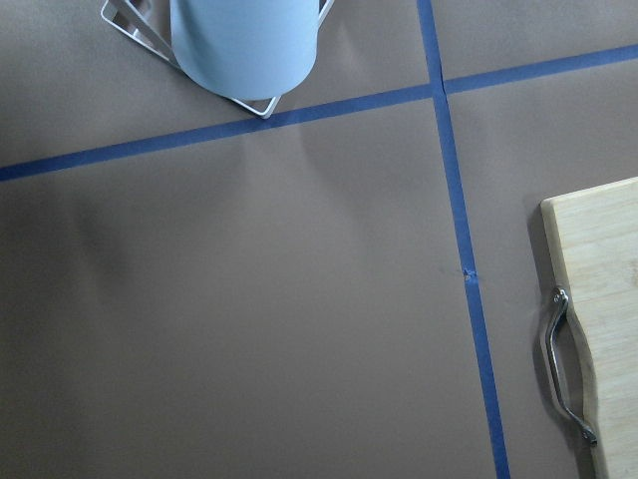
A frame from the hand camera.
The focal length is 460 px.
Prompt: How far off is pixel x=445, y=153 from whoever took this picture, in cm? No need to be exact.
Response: 33

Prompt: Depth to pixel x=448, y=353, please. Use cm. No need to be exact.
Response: 33

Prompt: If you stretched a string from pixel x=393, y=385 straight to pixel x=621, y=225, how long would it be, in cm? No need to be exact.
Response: 19

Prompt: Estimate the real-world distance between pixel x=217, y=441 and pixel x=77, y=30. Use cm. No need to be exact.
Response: 31

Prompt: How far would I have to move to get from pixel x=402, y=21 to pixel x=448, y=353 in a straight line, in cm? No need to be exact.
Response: 24

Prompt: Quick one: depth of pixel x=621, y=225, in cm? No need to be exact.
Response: 31

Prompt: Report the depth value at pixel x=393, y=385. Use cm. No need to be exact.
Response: 33

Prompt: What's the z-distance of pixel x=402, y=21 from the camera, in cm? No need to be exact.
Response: 32

